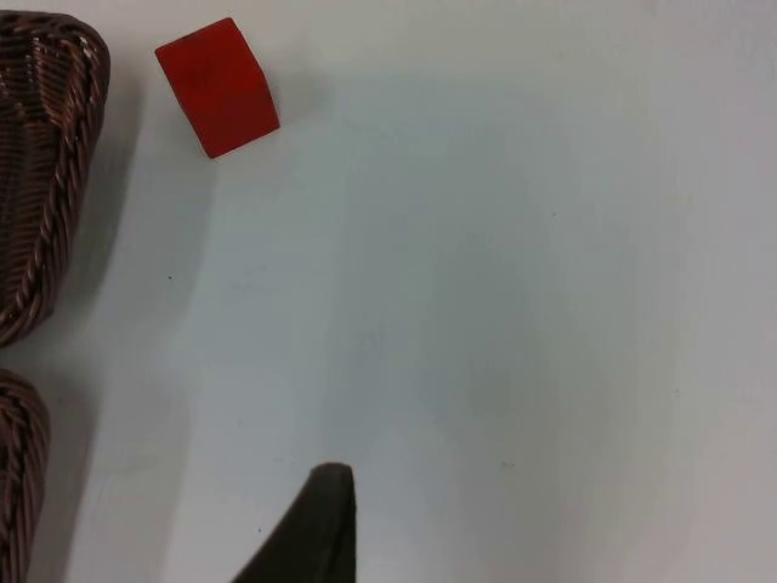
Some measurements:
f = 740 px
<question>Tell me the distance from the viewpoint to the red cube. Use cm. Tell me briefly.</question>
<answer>Around 41.5 centimeters.</answer>
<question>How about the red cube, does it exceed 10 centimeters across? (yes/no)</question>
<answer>No</answer>
